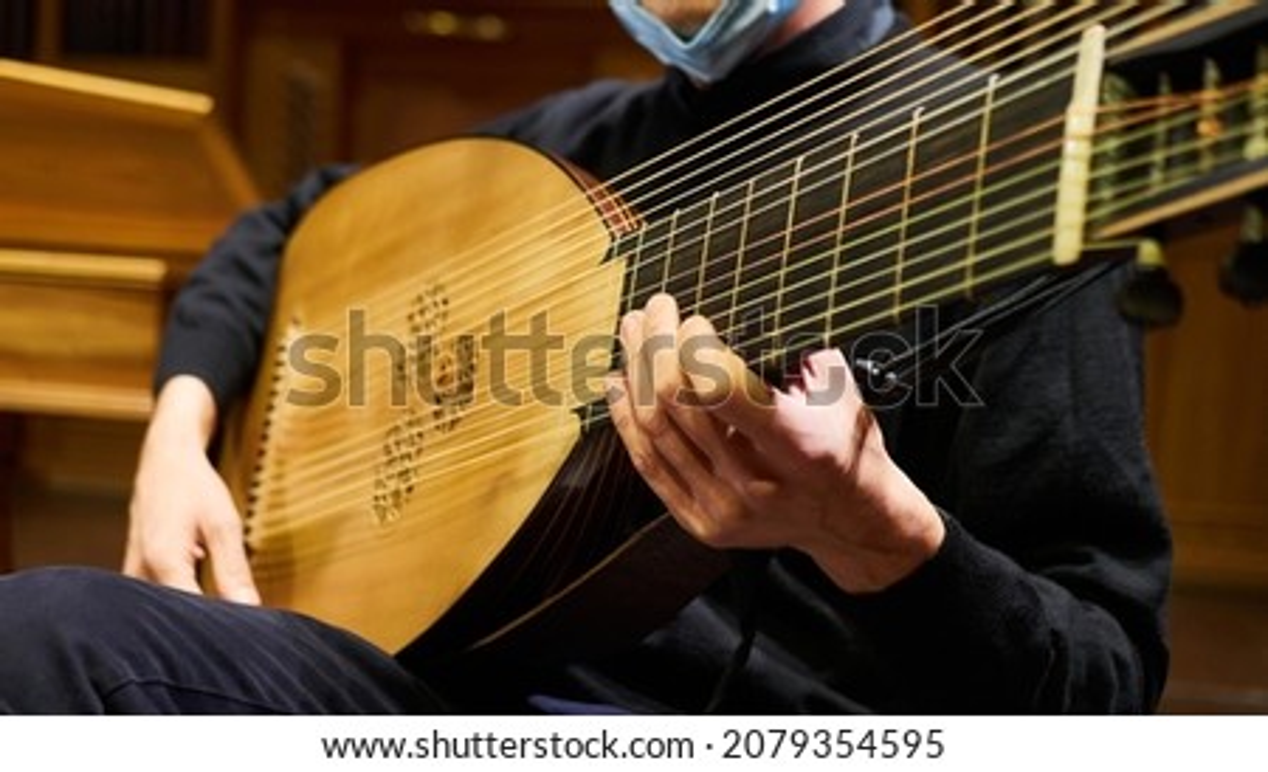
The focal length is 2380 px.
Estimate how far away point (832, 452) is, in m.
1.186
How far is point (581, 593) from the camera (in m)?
1.368
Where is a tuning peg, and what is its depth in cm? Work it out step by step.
Position in the image: (1151, 291)
Edges: (1148, 240), (1153, 325)
Size in pixels = sqrt((1153 - 1148)^2 + (325 - 240)^2) = 85 px
Physical size ≈ 3.8 cm
Distance = focal length * physical size / size in pixels = 2380 * 3.8 / 85 = 106.4 cm
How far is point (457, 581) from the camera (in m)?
1.428
